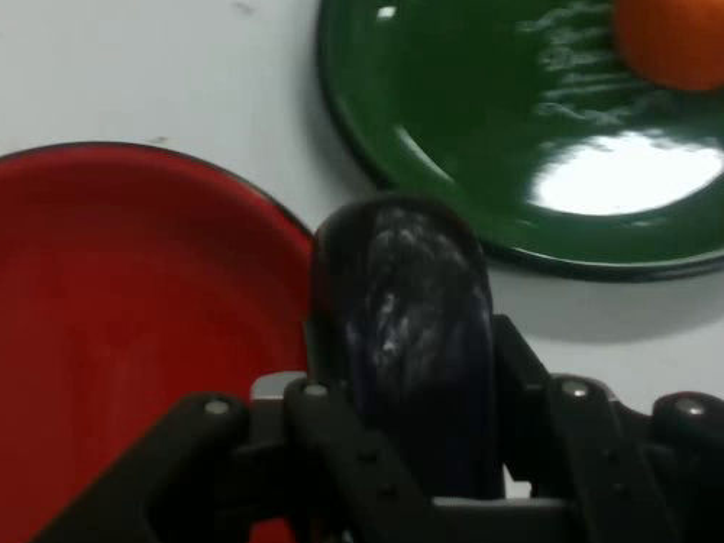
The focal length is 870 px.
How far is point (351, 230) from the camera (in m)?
0.166
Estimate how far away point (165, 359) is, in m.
0.343
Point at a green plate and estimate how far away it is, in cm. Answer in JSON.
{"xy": [449, 77], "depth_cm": 38.1}
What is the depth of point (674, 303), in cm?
33.0
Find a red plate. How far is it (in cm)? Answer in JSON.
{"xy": [16, 336], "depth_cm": 35.4}
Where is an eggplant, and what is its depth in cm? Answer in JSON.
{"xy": [406, 314], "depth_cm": 15.5}
